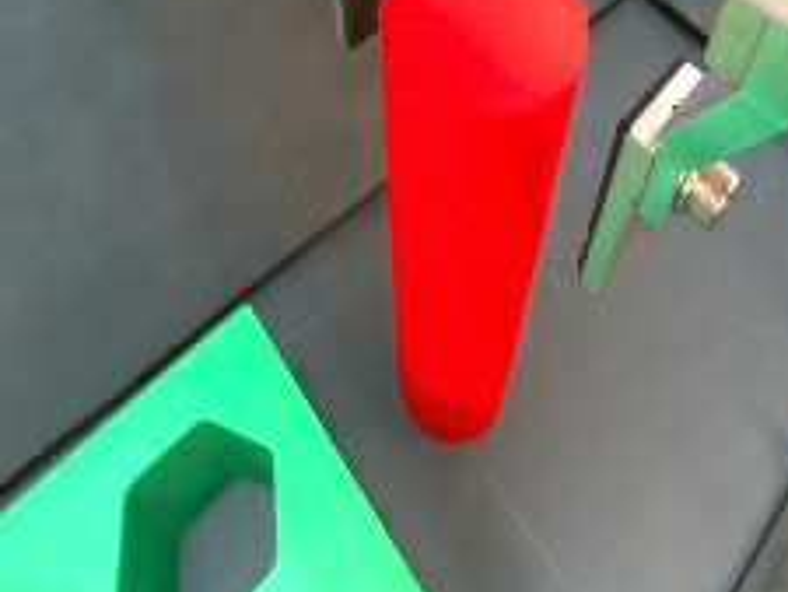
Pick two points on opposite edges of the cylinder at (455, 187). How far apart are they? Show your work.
True size ≈ 4.3 cm
Endpoints: (390, 187), (551, 187)
Size in pixels = 551 - 390 = 161 px
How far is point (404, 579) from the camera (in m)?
0.168
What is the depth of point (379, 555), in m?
0.171
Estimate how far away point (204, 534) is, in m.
0.217
